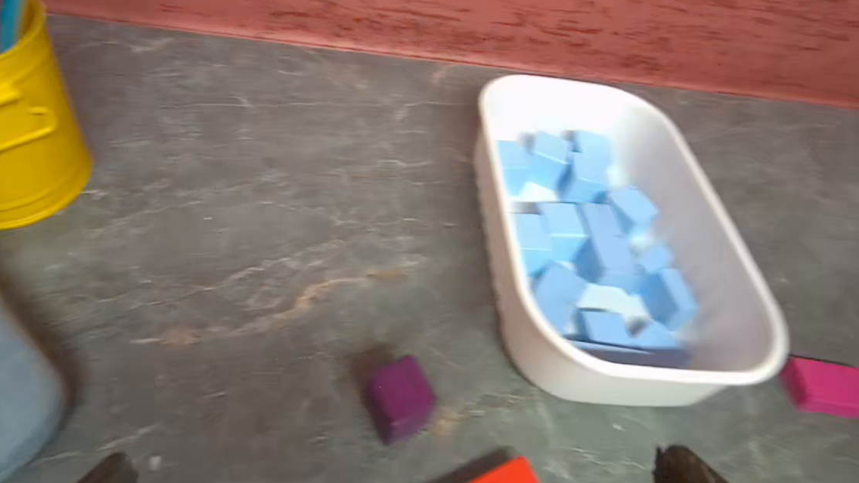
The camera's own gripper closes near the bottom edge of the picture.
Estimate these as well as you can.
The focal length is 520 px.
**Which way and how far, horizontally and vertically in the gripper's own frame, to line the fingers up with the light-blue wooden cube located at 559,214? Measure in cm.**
12.0 to the right / 10.6 down

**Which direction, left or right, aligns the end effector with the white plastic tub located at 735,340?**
right

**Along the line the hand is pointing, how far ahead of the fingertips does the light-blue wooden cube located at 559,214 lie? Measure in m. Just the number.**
0.269

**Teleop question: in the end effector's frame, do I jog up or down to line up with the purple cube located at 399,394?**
down

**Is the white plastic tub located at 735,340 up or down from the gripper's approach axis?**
down

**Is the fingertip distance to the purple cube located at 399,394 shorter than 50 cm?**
Yes

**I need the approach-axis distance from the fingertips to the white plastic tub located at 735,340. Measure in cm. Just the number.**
18.9

